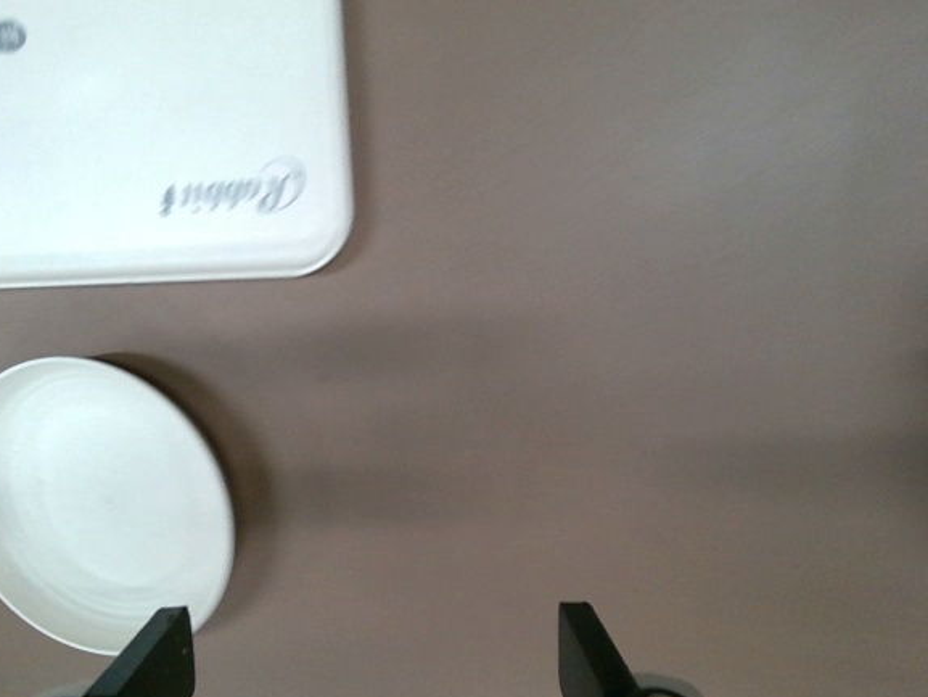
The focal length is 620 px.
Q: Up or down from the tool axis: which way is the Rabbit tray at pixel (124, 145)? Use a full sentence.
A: For pointing at the Rabbit tray at pixel (124, 145), the required vertical shift in the gripper's own frame is up.
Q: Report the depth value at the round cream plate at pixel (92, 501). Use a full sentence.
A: The camera is separated from the round cream plate at pixel (92, 501) by 398 mm.
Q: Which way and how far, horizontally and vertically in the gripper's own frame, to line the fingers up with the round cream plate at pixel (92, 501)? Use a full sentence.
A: Aligning the claw with the round cream plate at pixel (92, 501) in the tool frame takes 196 mm left and 40 mm down.
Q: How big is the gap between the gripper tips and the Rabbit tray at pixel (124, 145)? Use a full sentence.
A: The Rabbit tray at pixel (124, 145) sits 305 mm from the gripper's fingertips.
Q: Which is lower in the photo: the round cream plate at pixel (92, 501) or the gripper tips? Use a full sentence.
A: The gripper tips are lower in the photo.
